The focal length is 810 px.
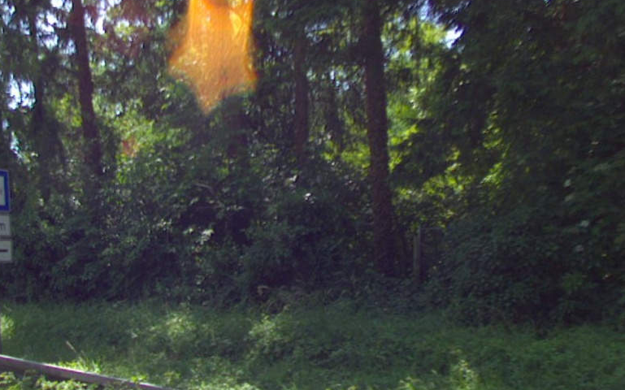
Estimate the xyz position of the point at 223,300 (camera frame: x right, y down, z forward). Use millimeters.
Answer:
(-1502, 1714, 13622)

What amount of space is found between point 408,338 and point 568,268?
2.40 metres

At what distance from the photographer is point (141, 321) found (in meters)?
12.7

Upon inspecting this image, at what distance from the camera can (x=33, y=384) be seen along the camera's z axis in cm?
895

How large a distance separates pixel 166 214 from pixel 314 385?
7.11m

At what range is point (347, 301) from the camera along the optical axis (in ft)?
42.7

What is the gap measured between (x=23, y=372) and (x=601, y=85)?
28.0ft

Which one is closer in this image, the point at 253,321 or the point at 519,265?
the point at 519,265

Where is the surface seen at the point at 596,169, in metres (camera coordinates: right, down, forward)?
(3.47, -0.27, 11.35)

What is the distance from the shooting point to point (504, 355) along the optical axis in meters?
9.62

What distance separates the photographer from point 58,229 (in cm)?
1561

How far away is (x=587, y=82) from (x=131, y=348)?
7344mm

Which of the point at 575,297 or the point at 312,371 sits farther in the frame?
the point at 575,297

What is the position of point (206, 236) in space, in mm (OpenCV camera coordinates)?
(-1989, 752, 15088)

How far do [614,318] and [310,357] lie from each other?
3.72 meters

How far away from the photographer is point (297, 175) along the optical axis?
18.1 metres

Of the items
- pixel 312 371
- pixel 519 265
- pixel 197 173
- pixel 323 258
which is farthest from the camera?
pixel 197 173

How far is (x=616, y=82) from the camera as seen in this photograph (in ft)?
37.3

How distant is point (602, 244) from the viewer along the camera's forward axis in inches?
443

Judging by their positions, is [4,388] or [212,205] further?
[212,205]

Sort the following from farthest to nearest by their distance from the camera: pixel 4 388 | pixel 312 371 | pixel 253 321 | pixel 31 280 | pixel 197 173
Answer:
pixel 197 173
pixel 31 280
pixel 253 321
pixel 312 371
pixel 4 388

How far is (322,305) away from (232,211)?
4594 mm

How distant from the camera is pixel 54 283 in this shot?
1567 cm
